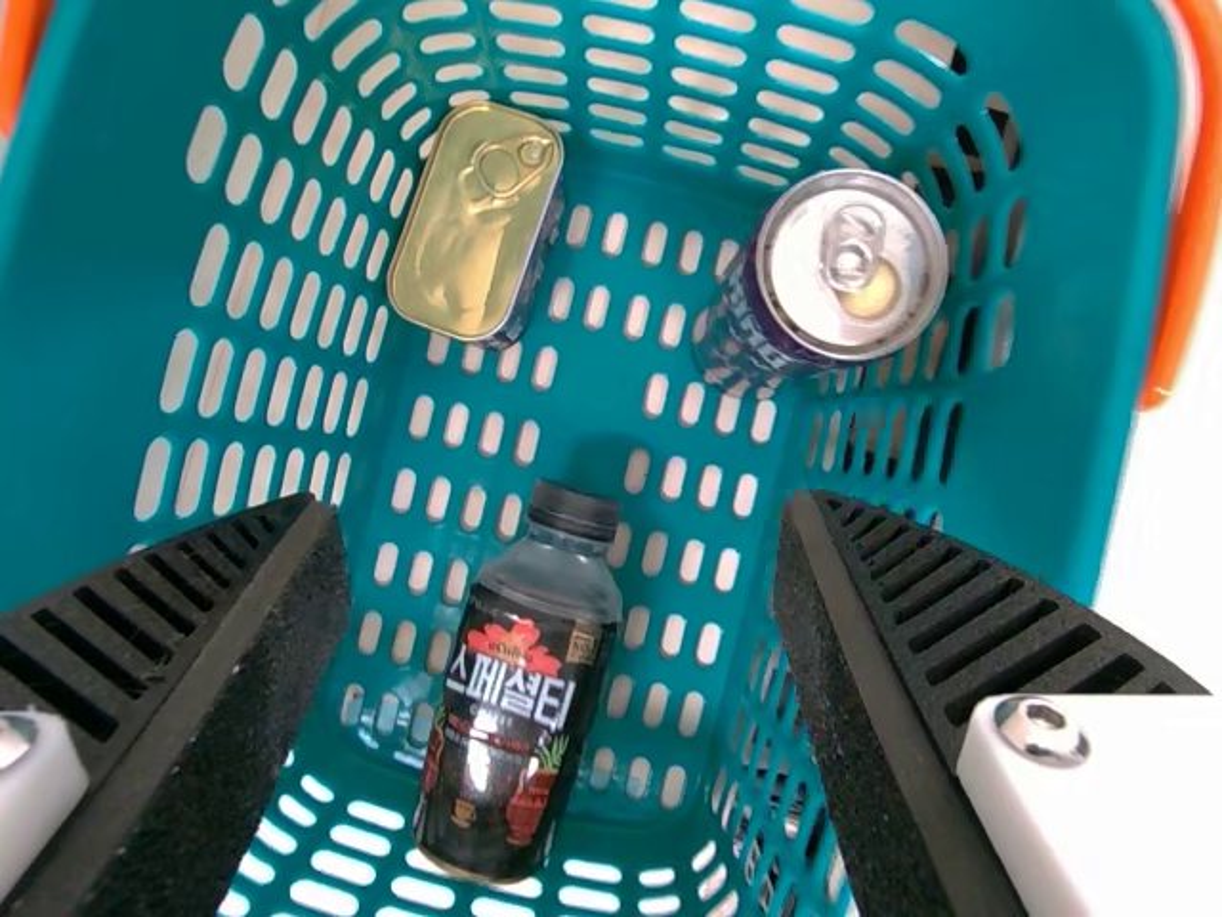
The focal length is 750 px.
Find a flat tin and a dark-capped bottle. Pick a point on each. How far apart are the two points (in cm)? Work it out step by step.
Flat tin: at (474, 222), depth ≈ 32.0 cm
Dark-capped bottle: at (512, 719), depth ≈ 29.6 cm
Offset in the image plane ≈ 20.6 cm
Depth offset = 32.0 − 29.6 = 2.4 cm
Straight-line distance = √(offset in the image plane² + depth offset²) = √(20.6² + 2.4²) = 20.7 cm
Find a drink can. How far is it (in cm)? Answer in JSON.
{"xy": [848, 266], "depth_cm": 21.4}
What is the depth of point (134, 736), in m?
0.07
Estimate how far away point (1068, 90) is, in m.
0.19
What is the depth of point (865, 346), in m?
0.21
